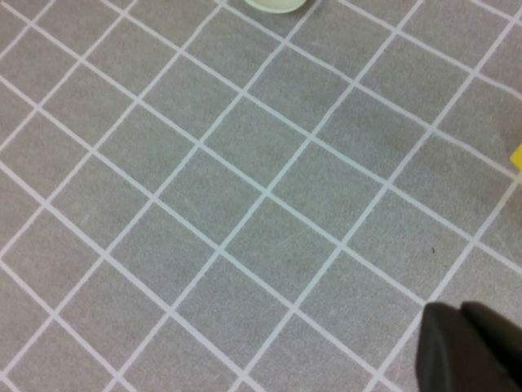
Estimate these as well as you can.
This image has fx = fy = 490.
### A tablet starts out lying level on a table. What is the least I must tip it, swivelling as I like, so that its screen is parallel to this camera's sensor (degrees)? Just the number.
20

